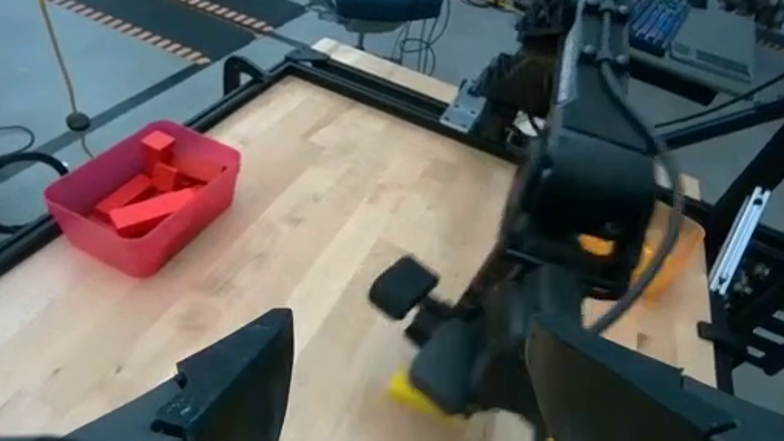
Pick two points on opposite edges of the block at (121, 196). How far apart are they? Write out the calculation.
Physical size ~ 7.0 cm
Edge pixels: (96, 209), (151, 182)
Size in pixels = sqrt((151 - 96)**2 + (209 - 182)**2) = 61 px
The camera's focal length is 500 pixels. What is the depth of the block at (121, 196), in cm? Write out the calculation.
Distance = focal length * physical size / size in pixels = 500 * 7.0 / 61 = 57.4 cm
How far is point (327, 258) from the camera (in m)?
0.59
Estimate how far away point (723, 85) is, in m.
1.04
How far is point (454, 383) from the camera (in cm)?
34.7
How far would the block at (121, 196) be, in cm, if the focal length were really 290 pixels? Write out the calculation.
Distance = focal length * physical size / size in pixels = 290 * 7.0 / 61 = 33.3 cm
